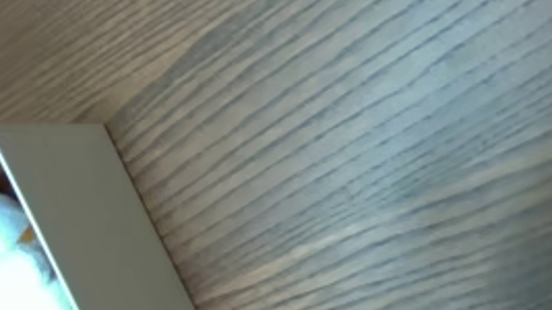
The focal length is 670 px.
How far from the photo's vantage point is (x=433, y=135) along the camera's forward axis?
0.32 metres

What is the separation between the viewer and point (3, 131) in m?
0.29

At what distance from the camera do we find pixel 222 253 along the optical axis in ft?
1.16

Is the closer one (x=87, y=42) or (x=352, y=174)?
(x=352, y=174)

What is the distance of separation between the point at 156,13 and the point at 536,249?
22.4cm

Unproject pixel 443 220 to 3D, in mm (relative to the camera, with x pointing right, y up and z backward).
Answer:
(80, -31, -316)

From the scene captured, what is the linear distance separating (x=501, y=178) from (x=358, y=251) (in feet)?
0.25

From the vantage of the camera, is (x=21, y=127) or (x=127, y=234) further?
(x=127, y=234)

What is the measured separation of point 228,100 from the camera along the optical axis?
348 millimetres

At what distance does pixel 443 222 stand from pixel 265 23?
0.13m

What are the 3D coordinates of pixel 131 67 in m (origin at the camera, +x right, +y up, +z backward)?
(-0.077, 0.047, -0.365)

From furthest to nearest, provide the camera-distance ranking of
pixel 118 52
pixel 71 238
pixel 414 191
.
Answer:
pixel 118 52
pixel 414 191
pixel 71 238

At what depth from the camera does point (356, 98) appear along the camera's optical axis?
328 mm

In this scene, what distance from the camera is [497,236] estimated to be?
308 millimetres

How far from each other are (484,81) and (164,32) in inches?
6.52

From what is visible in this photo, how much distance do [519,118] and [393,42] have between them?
6.8 centimetres

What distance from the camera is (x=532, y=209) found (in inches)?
11.94

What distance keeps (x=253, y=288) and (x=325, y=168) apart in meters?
0.07

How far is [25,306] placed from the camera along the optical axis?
31.3 centimetres

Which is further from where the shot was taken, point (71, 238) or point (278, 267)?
point (278, 267)

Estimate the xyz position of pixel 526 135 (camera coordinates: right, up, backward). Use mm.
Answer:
(114, 9, -303)

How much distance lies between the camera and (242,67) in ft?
1.13

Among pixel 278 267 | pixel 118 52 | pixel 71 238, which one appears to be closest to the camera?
pixel 71 238
